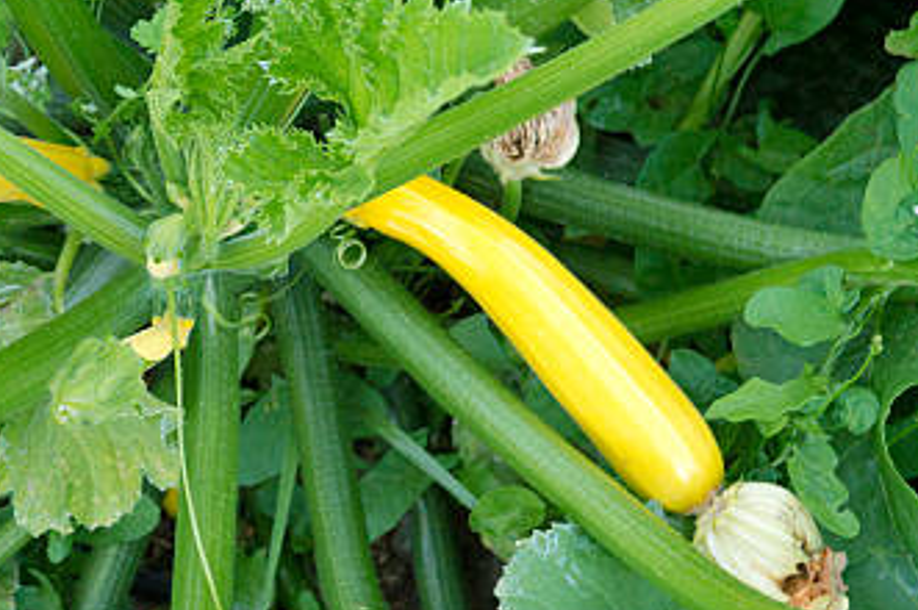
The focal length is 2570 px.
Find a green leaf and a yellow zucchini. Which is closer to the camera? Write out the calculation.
Green leaf: at (384, 51), depth ≈ 91.5 cm
Yellow zucchini: at (561, 339), depth ≈ 110.6 cm
Depths: 91.5 < 110.6
Answer: green leaf
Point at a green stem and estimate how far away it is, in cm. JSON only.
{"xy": [572, 73], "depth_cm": 97.1}
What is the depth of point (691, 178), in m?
1.308
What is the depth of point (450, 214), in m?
1.132
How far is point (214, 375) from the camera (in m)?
1.164
